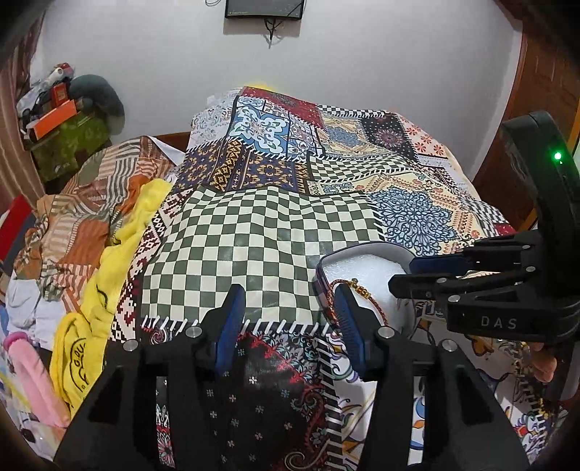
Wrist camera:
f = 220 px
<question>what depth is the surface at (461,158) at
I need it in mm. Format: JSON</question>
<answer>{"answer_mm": 1549}</answer>
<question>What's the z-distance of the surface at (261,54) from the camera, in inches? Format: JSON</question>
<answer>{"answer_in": 36.7}</answer>
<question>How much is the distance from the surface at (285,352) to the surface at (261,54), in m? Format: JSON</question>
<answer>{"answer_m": 1.346}</answer>
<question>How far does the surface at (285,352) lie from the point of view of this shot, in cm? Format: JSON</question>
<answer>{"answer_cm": 15.6}</answer>
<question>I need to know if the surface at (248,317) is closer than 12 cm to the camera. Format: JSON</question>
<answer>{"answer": false}</answer>
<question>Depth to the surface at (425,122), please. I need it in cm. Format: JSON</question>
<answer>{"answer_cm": 130.7}</answer>
